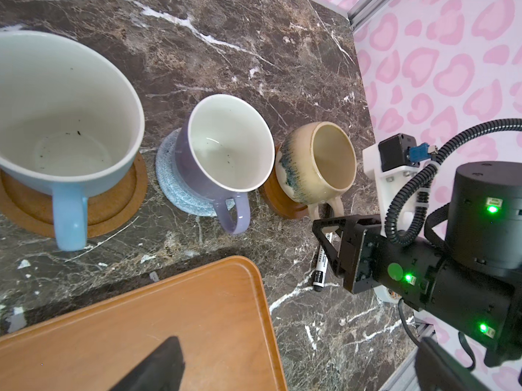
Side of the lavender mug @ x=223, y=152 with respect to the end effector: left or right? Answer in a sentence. To center on the lavender mug @ x=223, y=152, the arm must translate left.
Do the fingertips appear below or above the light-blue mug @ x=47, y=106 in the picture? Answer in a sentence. The fingertips appear below the light-blue mug @ x=47, y=106 in the picture.
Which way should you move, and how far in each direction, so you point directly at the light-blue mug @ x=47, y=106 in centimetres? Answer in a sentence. Before approaching the light-blue mug @ x=47, y=106, the arm must first move 19.3cm left and 6.9cm up.
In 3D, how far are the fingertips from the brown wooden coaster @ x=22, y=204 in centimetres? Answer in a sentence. The gap from the gripper tips to the brown wooden coaster @ x=22, y=204 is around 25.0cm.
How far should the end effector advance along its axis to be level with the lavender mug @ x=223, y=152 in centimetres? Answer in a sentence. The approach-axis offset between the TCP and the lavender mug @ x=223, y=152 is 24.2cm.
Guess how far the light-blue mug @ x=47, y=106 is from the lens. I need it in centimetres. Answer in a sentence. The distance from the camera to the light-blue mug @ x=47, y=106 is 19.0cm.
